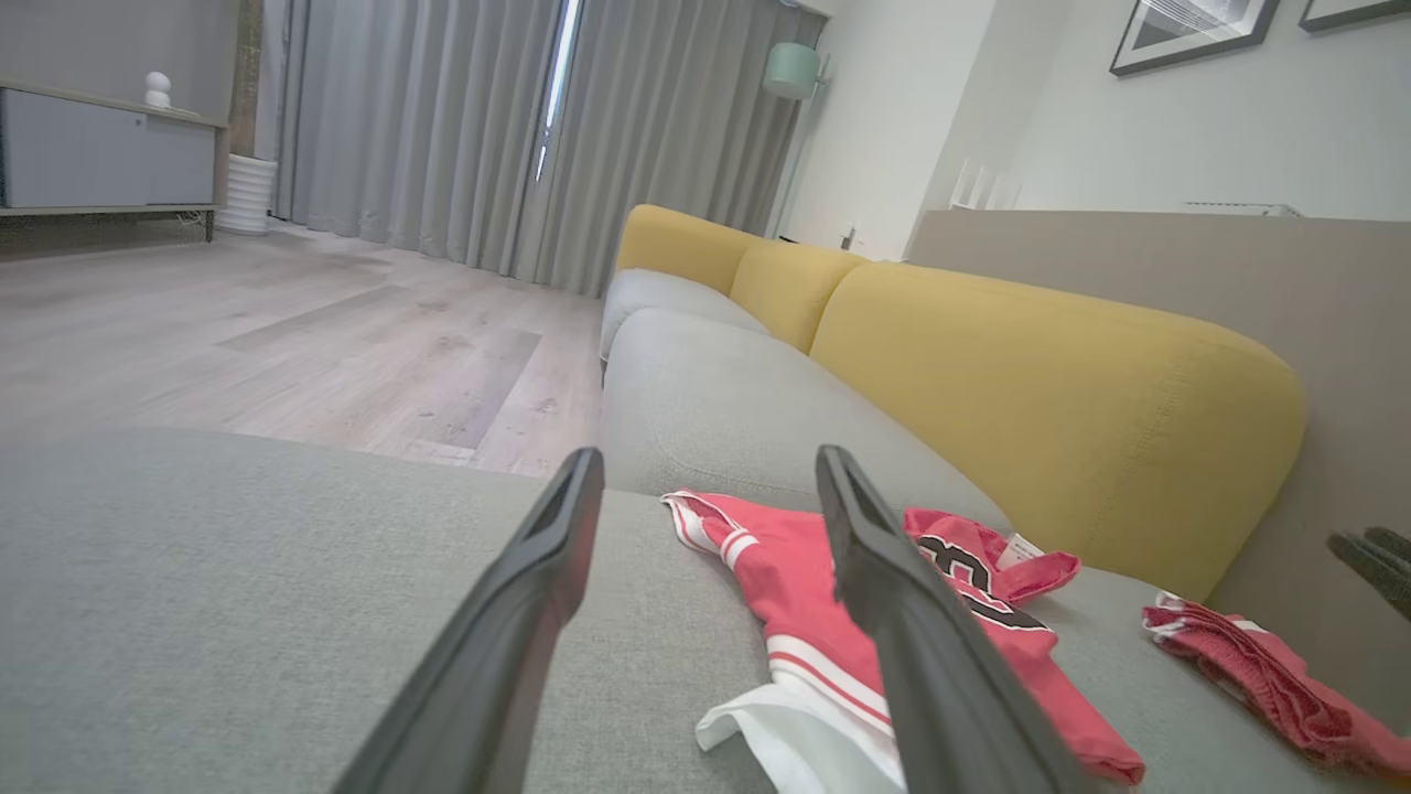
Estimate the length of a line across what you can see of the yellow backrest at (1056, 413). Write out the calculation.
Physical size: about 110.0 cm
Edges: (817, 333), (1278, 487)
Size in the image = sqrt((1278 - 817)^2 + (487 - 333)^2) = 486 px
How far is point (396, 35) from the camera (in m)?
2.903
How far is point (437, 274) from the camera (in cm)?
288.6
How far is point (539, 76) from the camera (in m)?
3.101
